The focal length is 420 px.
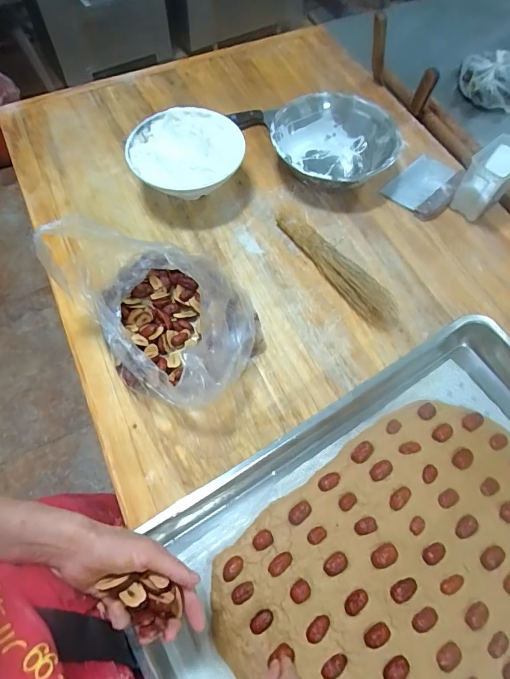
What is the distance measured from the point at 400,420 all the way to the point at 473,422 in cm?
9.7

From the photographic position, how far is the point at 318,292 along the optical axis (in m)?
0.687

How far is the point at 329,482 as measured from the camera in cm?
52.3

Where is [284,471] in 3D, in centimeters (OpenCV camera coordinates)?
(3.8, 17.4, 54.6)

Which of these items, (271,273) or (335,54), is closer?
(271,273)

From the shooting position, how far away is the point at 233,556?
19.19 inches

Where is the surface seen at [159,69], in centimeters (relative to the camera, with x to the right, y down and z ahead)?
(-22.6, -63.6, 98.0)

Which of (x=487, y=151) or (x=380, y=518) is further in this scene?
(x=487, y=151)

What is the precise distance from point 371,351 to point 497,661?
1.265 ft

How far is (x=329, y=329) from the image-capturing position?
651 mm

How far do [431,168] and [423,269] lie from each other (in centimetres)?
24.5

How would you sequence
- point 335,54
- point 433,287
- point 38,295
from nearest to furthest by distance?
1. point 433,287
2. point 335,54
3. point 38,295

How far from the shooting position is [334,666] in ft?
1.437

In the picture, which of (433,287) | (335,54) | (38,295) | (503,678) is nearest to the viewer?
(503,678)

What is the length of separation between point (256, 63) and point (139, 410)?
972 millimetres

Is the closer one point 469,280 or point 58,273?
point 58,273

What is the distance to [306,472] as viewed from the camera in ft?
1.801

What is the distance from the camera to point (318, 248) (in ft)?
2.224

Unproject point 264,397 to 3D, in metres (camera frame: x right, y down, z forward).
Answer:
(0.013, 0.084, 0.599)

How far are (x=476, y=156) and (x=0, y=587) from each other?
831mm

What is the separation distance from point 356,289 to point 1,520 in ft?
1.721

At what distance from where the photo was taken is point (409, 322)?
653 mm

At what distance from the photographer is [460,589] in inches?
18.36
